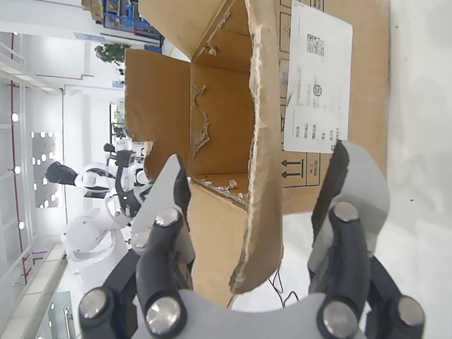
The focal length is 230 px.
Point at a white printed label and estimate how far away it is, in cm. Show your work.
Location: (320, 39)
Edges: (314, 152), (323, 12)
Size in the image = √((323 − 314)² + (152 − 12)²) = 140 px
True size ≈ 12.8 cm
Depth = focal length × true size ÷ size in the image = 230 × 12.8 ÷ 140 = 21.0 cm
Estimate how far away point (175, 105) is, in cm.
43.5
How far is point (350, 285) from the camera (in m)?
0.065
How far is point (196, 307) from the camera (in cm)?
6.1
